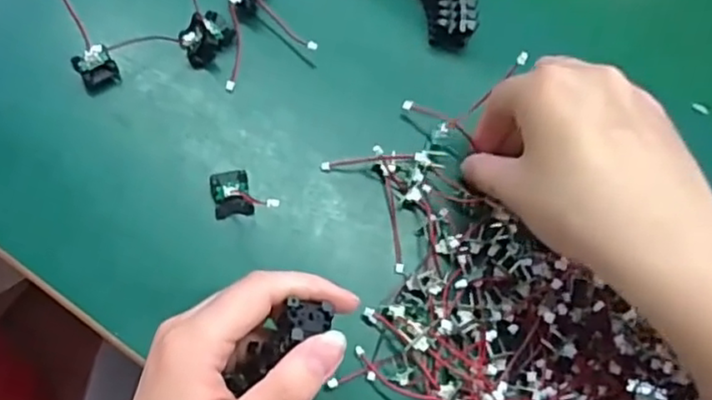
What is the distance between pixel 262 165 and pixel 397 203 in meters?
0.077

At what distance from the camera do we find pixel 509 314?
34.6 centimetres

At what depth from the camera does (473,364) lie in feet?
1.106

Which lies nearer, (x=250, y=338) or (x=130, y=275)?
(x=250, y=338)

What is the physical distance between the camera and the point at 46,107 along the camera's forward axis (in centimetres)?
36.5

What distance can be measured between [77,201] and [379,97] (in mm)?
182

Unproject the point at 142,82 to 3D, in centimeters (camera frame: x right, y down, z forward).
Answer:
(-12.3, -6.7, 37.0)

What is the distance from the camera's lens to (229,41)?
38.2cm

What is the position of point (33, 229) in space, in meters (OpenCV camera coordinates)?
(-0.177, 0.016, 0.340)

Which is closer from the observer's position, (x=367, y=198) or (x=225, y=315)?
(x=225, y=315)

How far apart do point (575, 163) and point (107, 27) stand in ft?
0.871

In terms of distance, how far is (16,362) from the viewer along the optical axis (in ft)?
3.061

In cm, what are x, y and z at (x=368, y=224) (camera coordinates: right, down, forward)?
(0.6, 1.4, 36.1)

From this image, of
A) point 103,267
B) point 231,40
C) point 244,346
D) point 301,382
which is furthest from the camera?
point 231,40

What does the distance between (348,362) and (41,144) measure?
0.211m

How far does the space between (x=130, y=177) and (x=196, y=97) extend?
5.9cm

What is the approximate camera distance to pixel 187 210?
13.89 inches

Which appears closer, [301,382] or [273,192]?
[301,382]

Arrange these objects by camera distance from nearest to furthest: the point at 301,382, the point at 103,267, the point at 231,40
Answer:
1. the point at 301,382
2. the point at 103,267
3. the point at 231,40

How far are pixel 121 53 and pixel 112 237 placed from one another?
0.107 meters

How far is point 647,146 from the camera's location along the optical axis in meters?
0.281

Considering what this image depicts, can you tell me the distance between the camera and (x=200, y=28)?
36.8 cm

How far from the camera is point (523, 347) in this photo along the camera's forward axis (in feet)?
1.112
